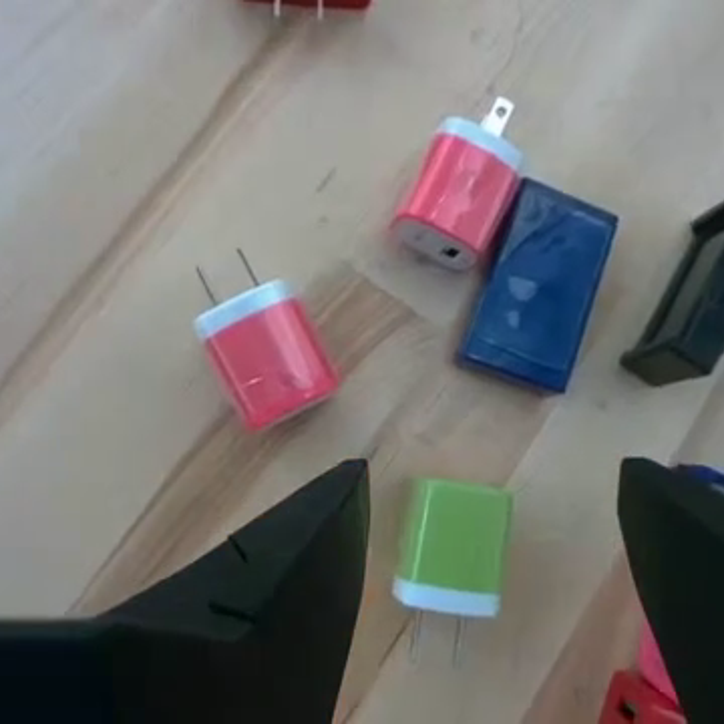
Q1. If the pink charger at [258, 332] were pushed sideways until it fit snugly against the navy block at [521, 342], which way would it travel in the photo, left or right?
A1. right

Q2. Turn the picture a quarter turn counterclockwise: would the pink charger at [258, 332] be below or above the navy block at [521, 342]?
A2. below

